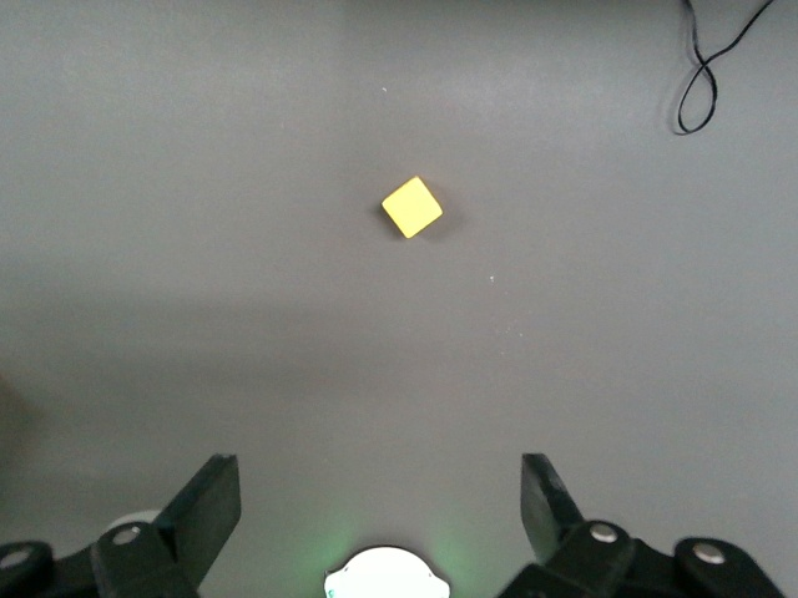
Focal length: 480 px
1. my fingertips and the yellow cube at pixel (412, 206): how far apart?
About 40.9 centimeters.
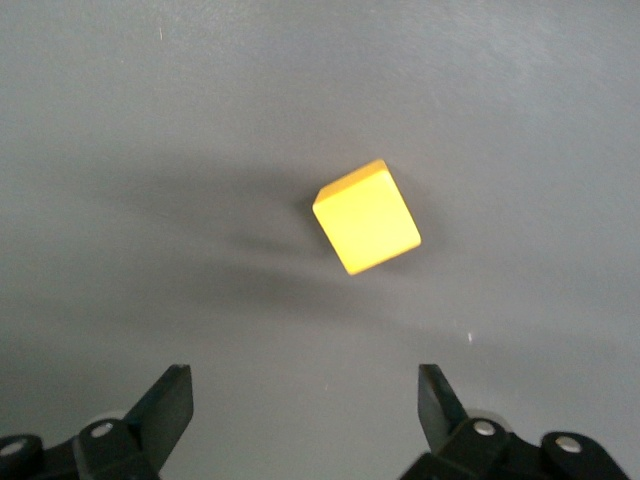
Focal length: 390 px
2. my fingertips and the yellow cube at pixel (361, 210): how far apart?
About 10.8 centimeters.
